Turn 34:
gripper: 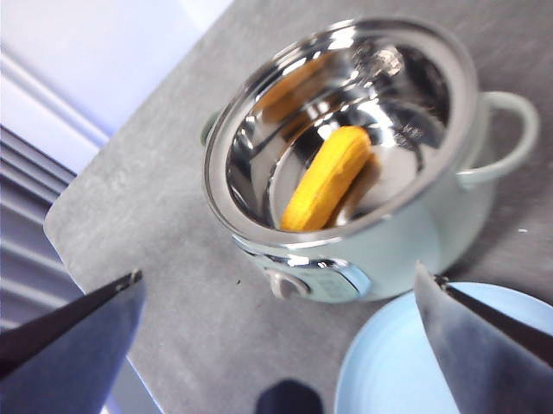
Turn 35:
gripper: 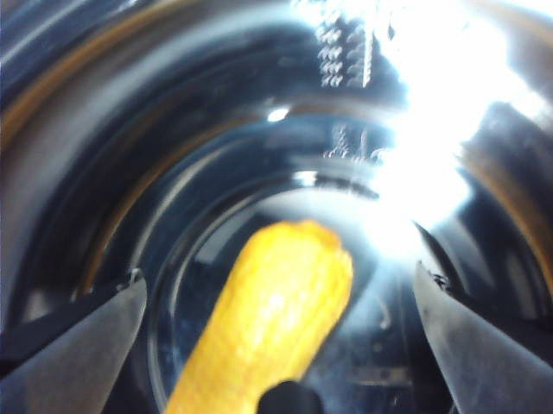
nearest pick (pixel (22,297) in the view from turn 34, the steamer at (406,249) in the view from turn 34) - The steamer at (406,249) in the view from turn 34
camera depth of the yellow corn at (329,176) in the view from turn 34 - 359 millimetres
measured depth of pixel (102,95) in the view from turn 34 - 1241 millimetres
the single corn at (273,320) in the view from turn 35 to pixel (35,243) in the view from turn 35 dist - 87 millimetres
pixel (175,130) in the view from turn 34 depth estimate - 680 millimetres
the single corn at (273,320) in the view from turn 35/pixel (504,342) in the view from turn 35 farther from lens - The single corn at (273,320) in the view from turn 35
